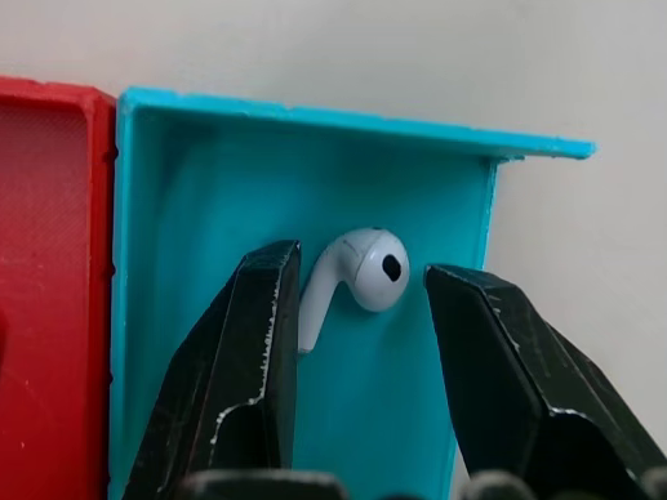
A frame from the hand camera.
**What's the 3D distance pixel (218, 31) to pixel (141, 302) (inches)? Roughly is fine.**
2

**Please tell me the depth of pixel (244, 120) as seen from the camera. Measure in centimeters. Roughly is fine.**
7

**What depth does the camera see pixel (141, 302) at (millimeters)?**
74

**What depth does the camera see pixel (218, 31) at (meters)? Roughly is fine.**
0.10

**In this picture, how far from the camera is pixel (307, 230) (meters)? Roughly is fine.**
0.10

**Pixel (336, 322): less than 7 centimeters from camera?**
no

